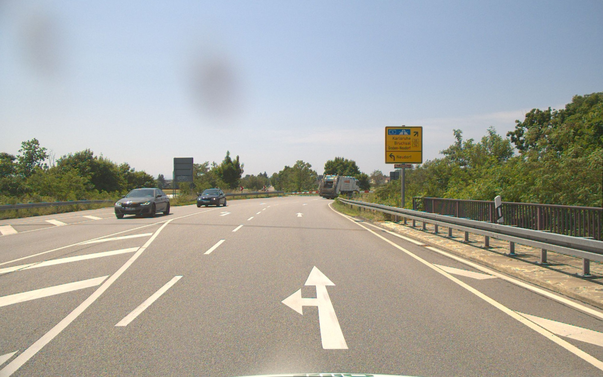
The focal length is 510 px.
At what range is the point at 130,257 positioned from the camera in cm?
1071

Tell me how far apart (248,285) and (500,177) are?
17.3 meters

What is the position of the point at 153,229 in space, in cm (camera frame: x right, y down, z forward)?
(-530, 147, 1758)

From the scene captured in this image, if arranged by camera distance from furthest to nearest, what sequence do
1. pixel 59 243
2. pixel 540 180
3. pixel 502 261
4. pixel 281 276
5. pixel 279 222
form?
pixel 279 222 → pixel 540 180 → pixel 59 243 → pixel 502 261 → pixel 281 276

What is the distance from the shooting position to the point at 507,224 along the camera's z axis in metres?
11.0

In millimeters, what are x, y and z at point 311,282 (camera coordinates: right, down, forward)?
(72, 1478, 8114)

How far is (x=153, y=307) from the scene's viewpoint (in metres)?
6.44

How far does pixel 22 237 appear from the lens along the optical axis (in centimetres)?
1595

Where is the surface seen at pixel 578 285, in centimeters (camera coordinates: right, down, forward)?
(408, 143, 762)

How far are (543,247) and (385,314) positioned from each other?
452cm

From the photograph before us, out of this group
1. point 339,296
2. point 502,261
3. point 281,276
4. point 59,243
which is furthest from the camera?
point 59,243

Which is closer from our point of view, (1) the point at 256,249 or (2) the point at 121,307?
(2) the point at 121,307

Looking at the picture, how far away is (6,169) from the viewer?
3992 cm

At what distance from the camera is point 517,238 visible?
33.2 ft

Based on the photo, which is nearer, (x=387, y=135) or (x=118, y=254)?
(x=118, y=254)

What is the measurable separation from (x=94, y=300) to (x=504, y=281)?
6325 mm

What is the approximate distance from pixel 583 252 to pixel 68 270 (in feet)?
28.2

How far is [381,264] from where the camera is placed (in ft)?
33.3

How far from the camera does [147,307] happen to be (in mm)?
6296

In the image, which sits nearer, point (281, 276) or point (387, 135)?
point (281, 276)

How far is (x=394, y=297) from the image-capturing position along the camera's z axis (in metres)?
7.00

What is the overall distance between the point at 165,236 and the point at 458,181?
1961cm

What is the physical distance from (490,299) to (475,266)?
10.3ft
